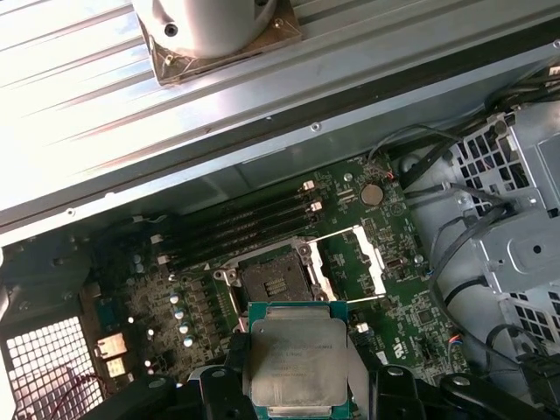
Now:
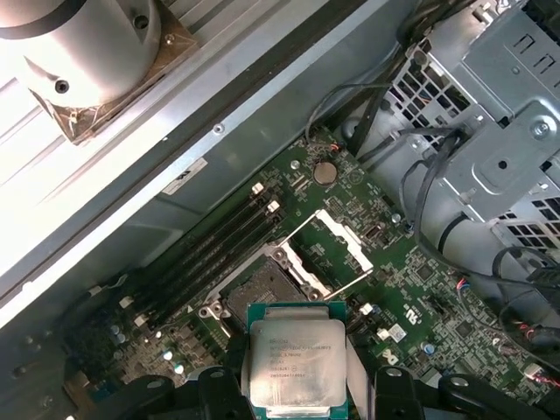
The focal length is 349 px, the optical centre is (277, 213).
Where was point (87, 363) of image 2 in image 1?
[101, 278]
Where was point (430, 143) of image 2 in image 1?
[474, 204]
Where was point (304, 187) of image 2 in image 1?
[348, 200]
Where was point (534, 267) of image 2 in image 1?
[524, 351]
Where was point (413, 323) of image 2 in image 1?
[397, 356]
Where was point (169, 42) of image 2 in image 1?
[277, 25]
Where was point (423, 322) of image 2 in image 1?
[407, 359]
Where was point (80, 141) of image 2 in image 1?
[166, 83]
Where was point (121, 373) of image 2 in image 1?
[127, 298]
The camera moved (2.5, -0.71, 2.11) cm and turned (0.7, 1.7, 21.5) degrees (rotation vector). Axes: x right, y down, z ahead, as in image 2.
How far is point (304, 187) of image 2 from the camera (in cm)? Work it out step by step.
Same point in image 1: (348, 200)
Lens distortion: small
Without the rotation = (348, 200) rotated by (-0.7, -1.7, -21.5) degrees = (329, 181)
Parallax in x = 329 − 304 = 25 px
Pixels from centre = 329 − 277 = 52 px
Depth = (focal length × move right − pixels from centre × move ahead) / parallax = (349 × 2.5 − 52 × 2.11) / 25 = (872.5 − 109.72) / 25 = 762.78 / 25 = 30.5 cm
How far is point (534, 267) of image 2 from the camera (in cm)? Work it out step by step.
Same point in image 1: (524, 351)
Lens distortion: small
Without the rotation = (524, 351) rotated by (-0.7, -1.7, -21.5) degrees = (543, 256)
Parallax in y = 256 − 267 = -11 px
Pixels from centre = 256 − 213 = 43 px
Depth = (focal length × move down − pixels from centre × move ahead) / parallax = (349 × (-0.71) − 43 × 2.11) / (-11) = (-247.79 − 90.73) / (-11) = -338.52 / (-11) = 30.8 cm
